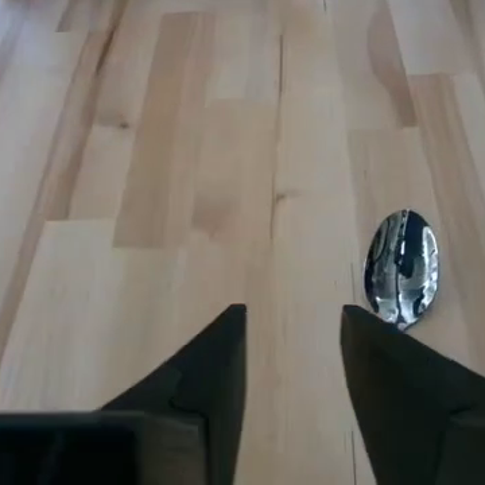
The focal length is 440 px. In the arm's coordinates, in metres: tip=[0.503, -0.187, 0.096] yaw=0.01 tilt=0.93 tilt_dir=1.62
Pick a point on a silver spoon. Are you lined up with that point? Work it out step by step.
Silver spoon: at (400, 275)
Going straight down, the gripper lands at: (292, 411)
Error right in the picture ≈ 0.052 m
Error up in the picture ≈ 0.053 m
Picture right, in the arm's axes = (cos(yaw), sin(yaw)) = (cos(0.01), sin(0.01)) = (1.000, 0.010)
Picture up, in the arm's axes = (-sin(yaw), cos(yaw)) = (-0.010, 1.000)
Move = error right × picture right + error up × picture up = 0.052 × (1.000, 0.010) + 0.053 × (-0.010, 1.000) = (0.051, 0.054) m
New position = tip + move = (0.503, -0.187) + (0.051, 0.054) = (0.554, -0.133) m
Distance to move = √(0.051² + 0.054²) = 0.074 m
Lined up (within 0.02 m)? 0.074 ≥ 0.02, so no
